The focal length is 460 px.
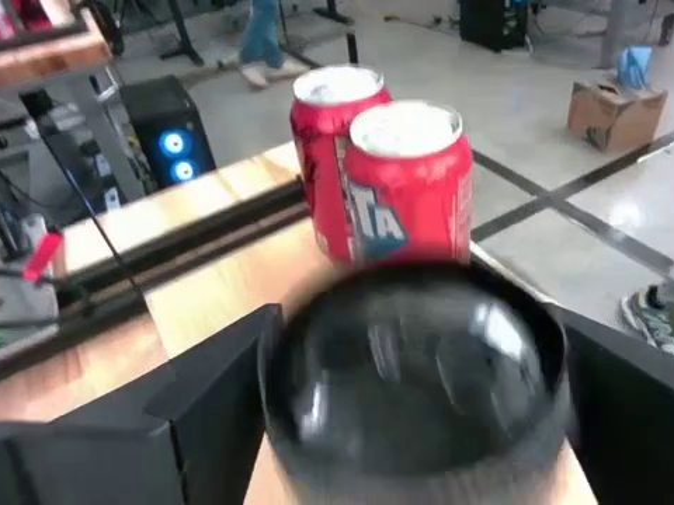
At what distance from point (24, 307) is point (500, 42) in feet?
10.614

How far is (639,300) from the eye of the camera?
1.273 metres

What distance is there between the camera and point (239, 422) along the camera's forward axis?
0.269ft

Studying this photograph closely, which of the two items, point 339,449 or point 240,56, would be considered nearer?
point 339,449

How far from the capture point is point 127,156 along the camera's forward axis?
1.329m

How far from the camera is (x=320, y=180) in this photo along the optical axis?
0.938ft

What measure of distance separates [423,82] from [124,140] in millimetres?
2008

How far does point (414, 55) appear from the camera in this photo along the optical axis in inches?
126.09

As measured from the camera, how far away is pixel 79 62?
1.124 m

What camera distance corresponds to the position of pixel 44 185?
2130mm

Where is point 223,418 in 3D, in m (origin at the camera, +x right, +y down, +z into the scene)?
(-0.018, 0.027, 0.075)

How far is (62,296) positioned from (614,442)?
0.424 metres

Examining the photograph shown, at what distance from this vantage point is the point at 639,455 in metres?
0.068

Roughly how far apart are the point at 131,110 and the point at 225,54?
2260 millimetres

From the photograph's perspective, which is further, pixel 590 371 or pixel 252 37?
pixel 252 37

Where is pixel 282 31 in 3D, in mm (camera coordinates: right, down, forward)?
(-461, -1920, 3973)

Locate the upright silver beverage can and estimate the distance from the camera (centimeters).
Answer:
(413, 379), 8.3 centimeters

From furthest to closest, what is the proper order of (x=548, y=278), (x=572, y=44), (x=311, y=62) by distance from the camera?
(x=311, y=62) → (x=572, y=44) → (x=548, y=278)
